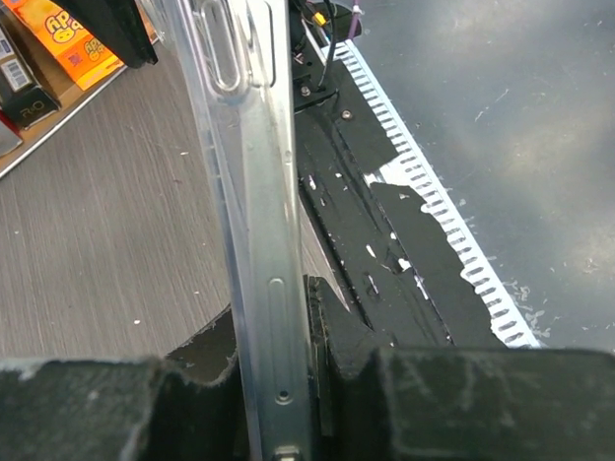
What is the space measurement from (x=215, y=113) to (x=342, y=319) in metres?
0.061

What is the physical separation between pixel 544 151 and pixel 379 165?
0.171 meters

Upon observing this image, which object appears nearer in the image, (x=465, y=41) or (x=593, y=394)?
(x=593, y=394)

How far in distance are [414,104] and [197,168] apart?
249 millimetres

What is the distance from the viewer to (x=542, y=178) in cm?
43.3

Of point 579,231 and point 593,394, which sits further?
point 579,231

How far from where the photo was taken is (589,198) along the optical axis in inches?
16.63

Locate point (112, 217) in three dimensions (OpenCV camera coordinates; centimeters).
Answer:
(-20.6, -1.4, 44.4)

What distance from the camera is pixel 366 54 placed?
505 mm

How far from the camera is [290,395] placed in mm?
64

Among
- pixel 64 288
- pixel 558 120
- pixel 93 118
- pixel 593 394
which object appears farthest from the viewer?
pixel 93 118

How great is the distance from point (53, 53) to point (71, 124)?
0.077 m

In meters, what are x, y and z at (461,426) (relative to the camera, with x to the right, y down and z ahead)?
(0.011, 0.014, 0.031)

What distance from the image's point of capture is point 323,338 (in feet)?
0.294

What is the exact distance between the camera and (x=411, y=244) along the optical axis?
1.356ft

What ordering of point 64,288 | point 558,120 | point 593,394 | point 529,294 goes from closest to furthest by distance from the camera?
point 593,394 < point 529,294 < point 64,288 < point 558,120

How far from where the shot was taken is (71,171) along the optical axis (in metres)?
0.467

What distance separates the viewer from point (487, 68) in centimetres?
48.8

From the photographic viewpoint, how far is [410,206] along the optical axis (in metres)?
0.428

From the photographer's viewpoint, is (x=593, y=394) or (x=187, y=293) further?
(x=187, y=293)

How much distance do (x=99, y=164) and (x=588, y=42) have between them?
576mm

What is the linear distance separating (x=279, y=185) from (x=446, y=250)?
375 mm

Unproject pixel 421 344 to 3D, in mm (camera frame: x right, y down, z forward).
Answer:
(103, 104, 389)
